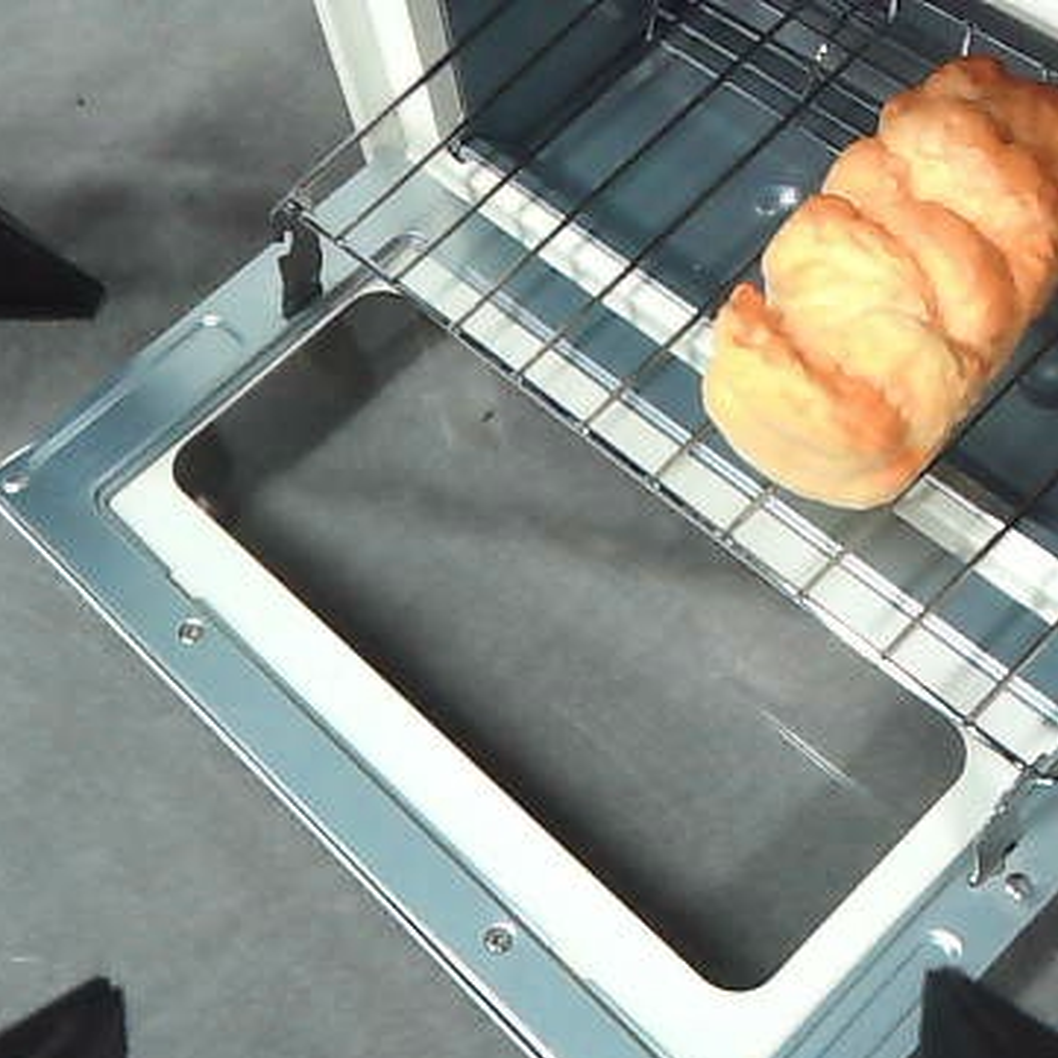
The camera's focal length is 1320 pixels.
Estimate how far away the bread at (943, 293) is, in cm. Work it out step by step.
Physical span ≈ 5.3 cm
Edges: (812, 198), (1014, 345)
Span in the image = √((1014 - 812)² + (345 - 198)²) = 250 px
Depth = focal length × physical span / span in the image = 1320 × 5.3 / 250 = 28.0 cm
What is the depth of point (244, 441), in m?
0.440
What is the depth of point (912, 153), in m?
0.280
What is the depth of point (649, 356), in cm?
38.3
